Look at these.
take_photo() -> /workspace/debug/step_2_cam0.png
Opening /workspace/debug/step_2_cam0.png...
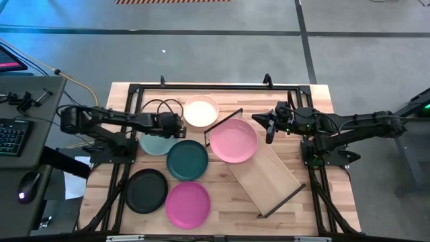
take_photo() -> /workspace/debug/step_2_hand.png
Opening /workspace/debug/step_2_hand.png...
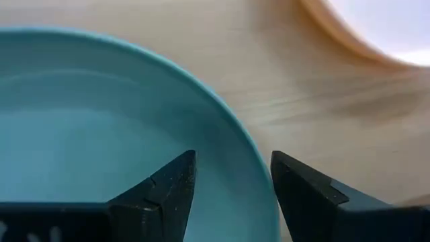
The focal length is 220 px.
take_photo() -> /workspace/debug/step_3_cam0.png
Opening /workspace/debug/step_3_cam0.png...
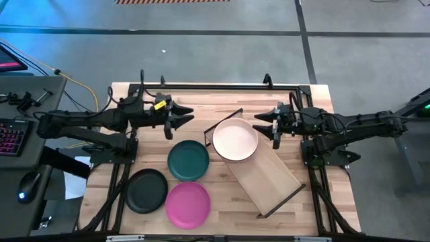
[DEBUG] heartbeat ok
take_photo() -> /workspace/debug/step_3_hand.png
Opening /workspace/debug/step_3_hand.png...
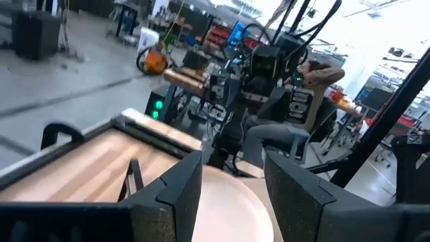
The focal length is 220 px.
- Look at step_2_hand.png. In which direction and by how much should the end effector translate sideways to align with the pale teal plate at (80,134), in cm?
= 7.3 left
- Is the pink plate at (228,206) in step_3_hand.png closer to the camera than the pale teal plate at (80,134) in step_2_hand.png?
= no
